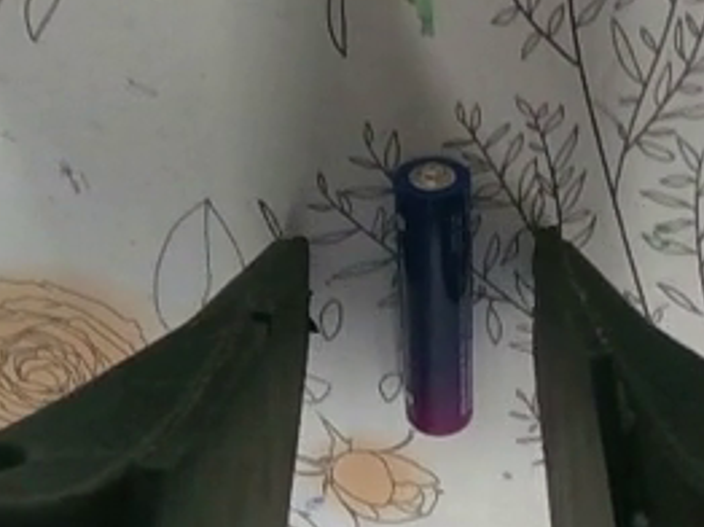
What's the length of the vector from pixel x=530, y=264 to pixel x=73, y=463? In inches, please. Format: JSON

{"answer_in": 3.3}

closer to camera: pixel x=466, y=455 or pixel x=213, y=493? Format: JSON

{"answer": "pixel x=213, y=493"}

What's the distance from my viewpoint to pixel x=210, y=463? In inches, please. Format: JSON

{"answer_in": 3.4}

